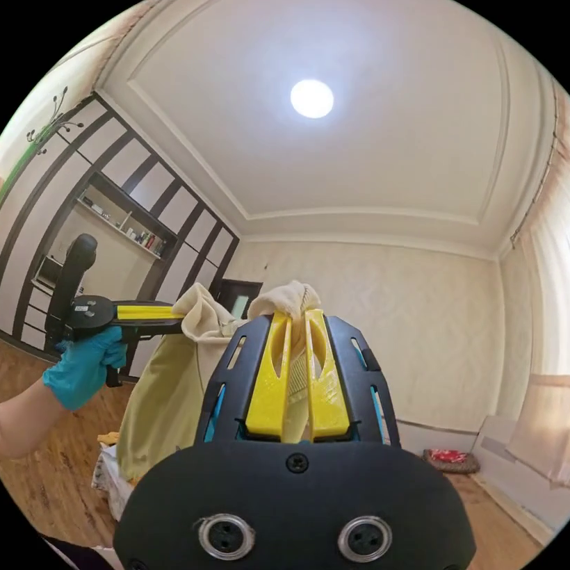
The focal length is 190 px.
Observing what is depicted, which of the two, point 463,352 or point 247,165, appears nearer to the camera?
point 463,352

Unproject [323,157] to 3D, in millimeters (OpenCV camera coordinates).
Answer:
(455, -1606, 2152)

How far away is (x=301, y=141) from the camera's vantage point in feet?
6.650

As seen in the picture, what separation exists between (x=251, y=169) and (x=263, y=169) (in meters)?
0.198

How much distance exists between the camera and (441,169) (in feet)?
5.106

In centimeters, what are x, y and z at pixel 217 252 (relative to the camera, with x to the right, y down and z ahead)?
(-143.3, -70.2, 400.1)

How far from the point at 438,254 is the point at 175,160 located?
4563 millimetres

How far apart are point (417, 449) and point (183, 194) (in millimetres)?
5314

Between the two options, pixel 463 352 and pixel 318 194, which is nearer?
pixel 463 352

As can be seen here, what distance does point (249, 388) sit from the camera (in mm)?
66

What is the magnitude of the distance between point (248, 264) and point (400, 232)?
2909 millimetres

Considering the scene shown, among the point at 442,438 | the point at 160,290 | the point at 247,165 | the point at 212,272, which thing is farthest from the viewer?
the point at 212,272

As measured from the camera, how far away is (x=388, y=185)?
2.149 m

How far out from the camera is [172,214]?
10.146 ft

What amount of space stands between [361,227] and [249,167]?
6.490ft

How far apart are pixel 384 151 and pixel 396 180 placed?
0.437 metres

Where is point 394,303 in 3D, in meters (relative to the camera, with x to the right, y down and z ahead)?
(1.524, 0.225, 2.449)

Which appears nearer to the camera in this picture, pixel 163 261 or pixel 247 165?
pixel 247 165

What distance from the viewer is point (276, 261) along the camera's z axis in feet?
12.250

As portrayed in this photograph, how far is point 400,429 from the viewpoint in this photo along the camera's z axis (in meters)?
1.646

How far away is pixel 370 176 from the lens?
84.84 inches

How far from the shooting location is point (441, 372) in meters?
1.769

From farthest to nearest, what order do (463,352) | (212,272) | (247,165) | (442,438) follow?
1. (212,272)
2. (247,165)
3. (463,352)
4. (442,438)
